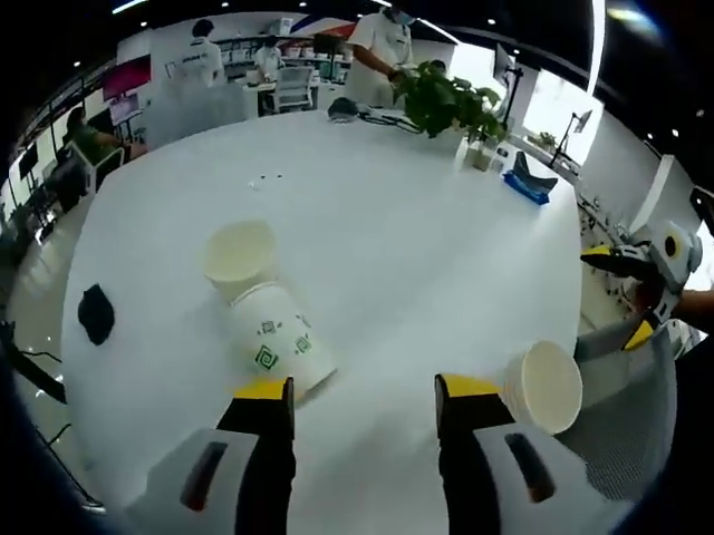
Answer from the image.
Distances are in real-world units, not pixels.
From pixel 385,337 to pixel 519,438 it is 18.9 centimetres.
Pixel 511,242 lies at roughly 39.3 centimetres from the camera.
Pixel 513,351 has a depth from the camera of 23.4 centimetres.
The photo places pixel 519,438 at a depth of 4.7 centimetres.
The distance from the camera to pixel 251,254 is 17.2 centimetres.
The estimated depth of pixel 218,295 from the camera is 23.2 centimetres.
